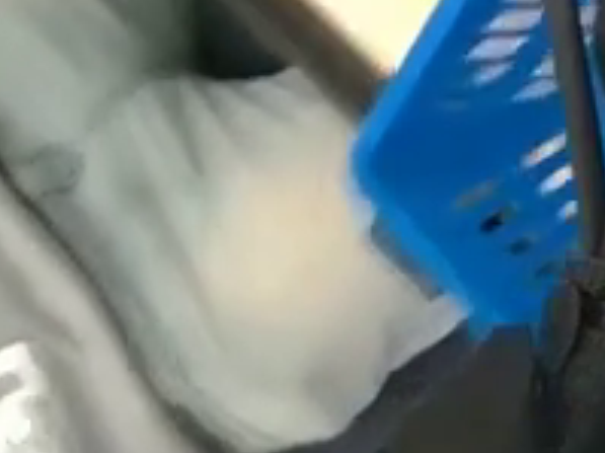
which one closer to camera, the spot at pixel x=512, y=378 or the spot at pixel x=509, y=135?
spot at pixel x=512, y=378
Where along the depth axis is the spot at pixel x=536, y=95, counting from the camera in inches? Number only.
7.9
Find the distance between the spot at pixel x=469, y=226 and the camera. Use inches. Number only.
7.7
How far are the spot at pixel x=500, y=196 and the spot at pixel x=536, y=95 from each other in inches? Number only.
0.9
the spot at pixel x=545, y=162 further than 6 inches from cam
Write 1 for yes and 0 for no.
1
